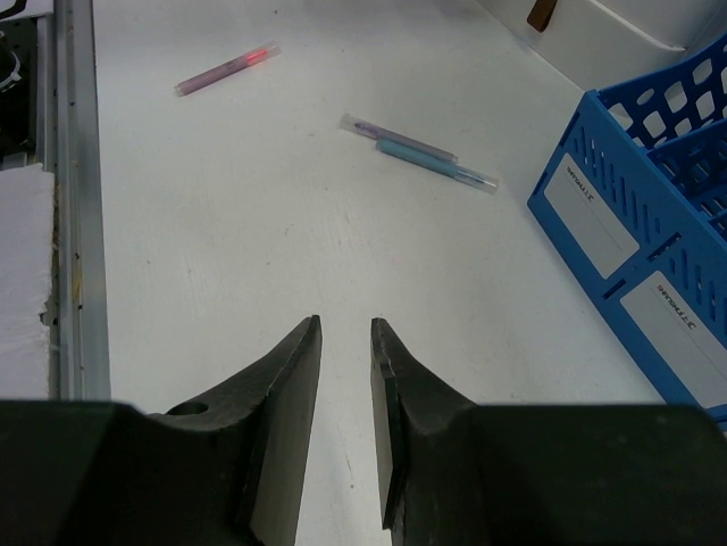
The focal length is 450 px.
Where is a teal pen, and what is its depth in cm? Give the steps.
Pixel: (462, 175)
Opposite edges: (376, 143), (497, 187)
Span in pixels = √((497 − 376)² + (187 − 143)²) = 129 px
Real span ≈ 11.9 cm
Distance = focal length × real span / span in pixels = 450 × 11.9 / 129 = 41.5 cm
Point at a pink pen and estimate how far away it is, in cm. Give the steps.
Pixel: (268, 50)
Opposite edges: (178, 92), (278, 46)
Span in pixels = √((278 − 178)² + (92 − 46)²) = 110 px
Real span ≈ 12.1 cm
Distance = focal length × real span / span in pixels = 450 × 12.1 / 110 = 49.5 cm
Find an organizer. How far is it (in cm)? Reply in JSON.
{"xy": [629, 196], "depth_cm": 28.1}
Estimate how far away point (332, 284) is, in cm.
36.4
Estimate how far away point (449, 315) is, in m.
0.353
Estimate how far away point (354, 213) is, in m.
0.395
